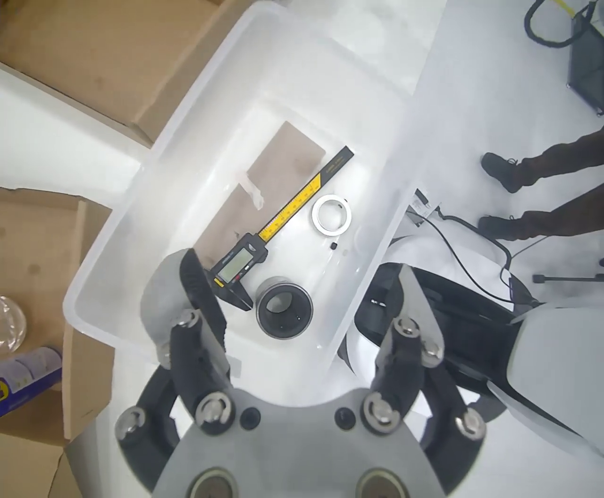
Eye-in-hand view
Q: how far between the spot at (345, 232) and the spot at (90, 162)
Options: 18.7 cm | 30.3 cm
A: 30.3 cm
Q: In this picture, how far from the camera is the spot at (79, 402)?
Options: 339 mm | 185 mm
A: 185 mm
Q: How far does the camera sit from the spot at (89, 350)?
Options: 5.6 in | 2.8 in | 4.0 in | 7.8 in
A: 7.8 in
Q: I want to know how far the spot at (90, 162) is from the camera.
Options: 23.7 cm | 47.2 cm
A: 23.7 cm
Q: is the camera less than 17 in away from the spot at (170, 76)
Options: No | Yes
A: Yes
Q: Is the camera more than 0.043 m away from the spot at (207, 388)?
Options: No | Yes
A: Yes
